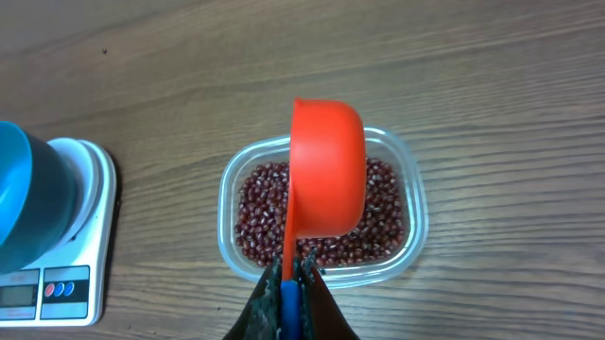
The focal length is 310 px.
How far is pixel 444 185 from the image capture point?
28.1cm

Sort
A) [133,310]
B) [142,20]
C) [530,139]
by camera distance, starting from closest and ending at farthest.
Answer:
[530,139], [133,310], [142,20]

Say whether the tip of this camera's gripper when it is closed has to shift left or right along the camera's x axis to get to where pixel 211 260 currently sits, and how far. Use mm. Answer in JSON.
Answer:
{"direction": "left", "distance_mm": 93}

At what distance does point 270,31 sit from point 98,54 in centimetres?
29.5

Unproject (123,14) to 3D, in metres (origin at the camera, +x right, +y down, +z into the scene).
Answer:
(-0.288, -0.251, 0.495)

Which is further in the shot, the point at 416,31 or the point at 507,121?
the point at 416,31

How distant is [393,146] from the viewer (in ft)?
0.765

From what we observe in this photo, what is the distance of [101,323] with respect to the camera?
0.335 m

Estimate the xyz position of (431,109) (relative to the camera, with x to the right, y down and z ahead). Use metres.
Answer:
(0.132, -0.060, 0.306)

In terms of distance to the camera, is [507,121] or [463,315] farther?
[507,121]

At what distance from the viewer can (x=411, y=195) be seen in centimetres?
21.9

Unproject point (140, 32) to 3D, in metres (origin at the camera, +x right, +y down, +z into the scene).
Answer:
(-0.247, -0.210, 0.470)

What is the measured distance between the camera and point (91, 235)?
0.346 meters

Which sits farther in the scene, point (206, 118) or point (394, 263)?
point (206, 118)

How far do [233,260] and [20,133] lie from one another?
0.281m

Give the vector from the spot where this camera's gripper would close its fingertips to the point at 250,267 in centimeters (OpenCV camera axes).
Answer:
(-3.7, 4.1, 14.0)

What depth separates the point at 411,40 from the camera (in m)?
0.337

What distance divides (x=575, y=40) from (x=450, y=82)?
0.116m

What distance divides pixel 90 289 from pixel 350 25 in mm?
420

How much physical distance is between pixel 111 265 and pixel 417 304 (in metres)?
0.333

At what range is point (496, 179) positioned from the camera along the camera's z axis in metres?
0.270

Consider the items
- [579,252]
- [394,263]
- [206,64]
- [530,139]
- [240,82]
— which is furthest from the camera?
[206,64]

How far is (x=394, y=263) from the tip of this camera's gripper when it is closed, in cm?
13.1

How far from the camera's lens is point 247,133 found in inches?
14.11

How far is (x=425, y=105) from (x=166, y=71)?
0.343 m

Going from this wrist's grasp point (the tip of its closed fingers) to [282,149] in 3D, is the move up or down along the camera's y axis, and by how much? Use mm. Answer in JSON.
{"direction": "up", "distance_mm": 51}

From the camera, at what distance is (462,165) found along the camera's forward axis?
282 mm
